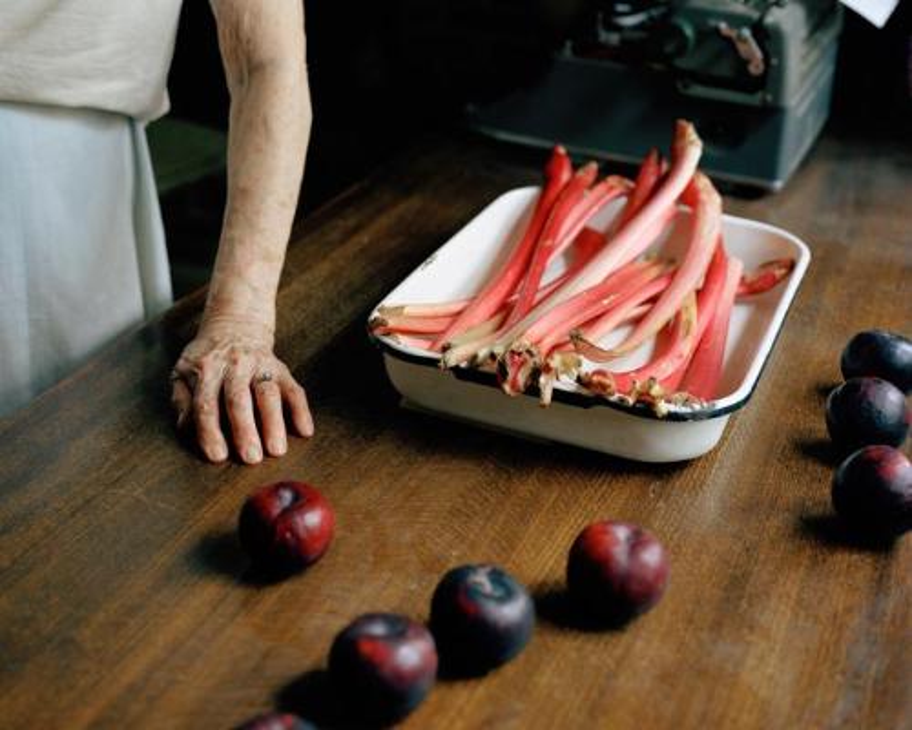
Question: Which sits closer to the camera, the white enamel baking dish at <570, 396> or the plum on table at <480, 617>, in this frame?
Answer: The plum on table.

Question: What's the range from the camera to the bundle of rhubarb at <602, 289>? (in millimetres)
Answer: About 1267 mm.

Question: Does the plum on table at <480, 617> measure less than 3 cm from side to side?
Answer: No.

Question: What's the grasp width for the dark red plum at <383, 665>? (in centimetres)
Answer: About 5.6 cm.

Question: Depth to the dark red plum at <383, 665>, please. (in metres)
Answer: About 0.929 m.

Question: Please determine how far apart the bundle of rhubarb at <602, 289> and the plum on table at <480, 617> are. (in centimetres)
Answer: About 37.3 cm.

